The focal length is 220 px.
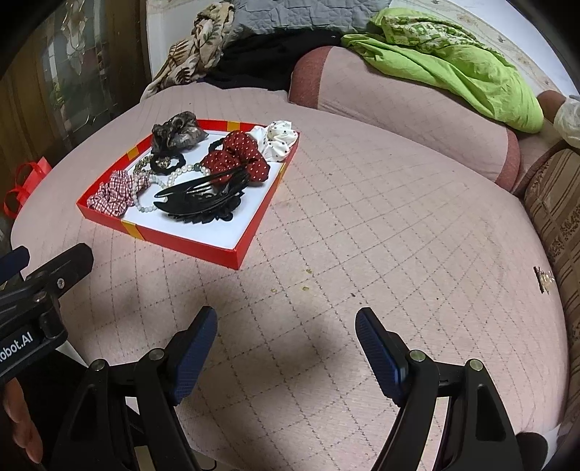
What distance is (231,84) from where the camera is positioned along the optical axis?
54.2 centimetres

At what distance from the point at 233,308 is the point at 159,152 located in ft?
0.931

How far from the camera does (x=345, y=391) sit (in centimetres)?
14.8

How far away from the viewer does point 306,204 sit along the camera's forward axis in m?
0.273

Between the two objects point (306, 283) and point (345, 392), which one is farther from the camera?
point (306, 283)

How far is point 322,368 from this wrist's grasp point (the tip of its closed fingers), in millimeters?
70

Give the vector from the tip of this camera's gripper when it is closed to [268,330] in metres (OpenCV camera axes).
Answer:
(-0.016, 0.029, 0.045)

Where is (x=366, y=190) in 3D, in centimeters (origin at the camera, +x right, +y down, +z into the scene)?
(11.9, -8.8, 30.7)

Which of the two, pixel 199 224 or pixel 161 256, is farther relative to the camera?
pixel 199 224

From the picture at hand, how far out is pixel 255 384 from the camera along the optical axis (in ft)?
0.482

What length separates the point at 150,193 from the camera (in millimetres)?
253

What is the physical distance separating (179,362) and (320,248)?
0.188m

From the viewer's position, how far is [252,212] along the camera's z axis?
24.6 cm

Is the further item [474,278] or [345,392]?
[474,278]

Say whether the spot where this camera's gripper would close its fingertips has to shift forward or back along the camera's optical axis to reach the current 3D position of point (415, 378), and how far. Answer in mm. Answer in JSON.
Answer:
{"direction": "back", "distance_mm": 72}

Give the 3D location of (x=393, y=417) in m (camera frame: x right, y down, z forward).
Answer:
(0.091, 0.142, 0.132)

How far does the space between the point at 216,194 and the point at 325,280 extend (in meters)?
0.138

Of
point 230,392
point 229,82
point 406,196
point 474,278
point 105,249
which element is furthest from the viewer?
point 229,82

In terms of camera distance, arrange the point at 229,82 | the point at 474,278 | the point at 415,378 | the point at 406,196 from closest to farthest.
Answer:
the point at 415,378 → the point at 474,278 → the point at 406,196 → the point at 229,82

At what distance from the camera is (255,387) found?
146 mm

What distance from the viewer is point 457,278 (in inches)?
8.88

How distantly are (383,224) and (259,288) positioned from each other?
179mm

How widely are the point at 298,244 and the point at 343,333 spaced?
4.04 inches

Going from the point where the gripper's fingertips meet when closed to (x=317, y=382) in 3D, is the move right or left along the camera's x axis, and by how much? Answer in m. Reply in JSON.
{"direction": "right", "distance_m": 0.023}

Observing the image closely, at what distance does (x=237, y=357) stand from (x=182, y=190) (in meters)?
0.173

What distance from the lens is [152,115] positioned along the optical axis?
45.5cm

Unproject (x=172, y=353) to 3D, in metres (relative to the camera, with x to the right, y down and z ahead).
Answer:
(-0.043, 0.039, 0.070)
